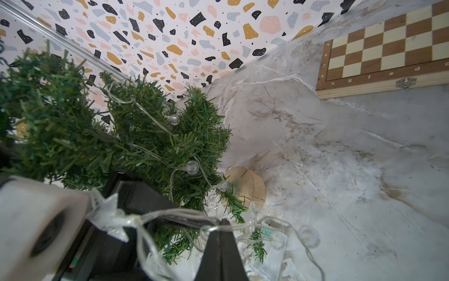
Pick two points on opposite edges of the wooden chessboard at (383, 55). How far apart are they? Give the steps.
Real size ~ 12.3 cm
Edges: (379, 23), (388, 90)
Size in pixels = sqrt((388 - 379)**2 + (90 - 23)**2) = 68 px
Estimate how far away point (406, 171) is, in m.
0.218
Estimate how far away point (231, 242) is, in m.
0.074
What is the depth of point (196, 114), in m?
0.227
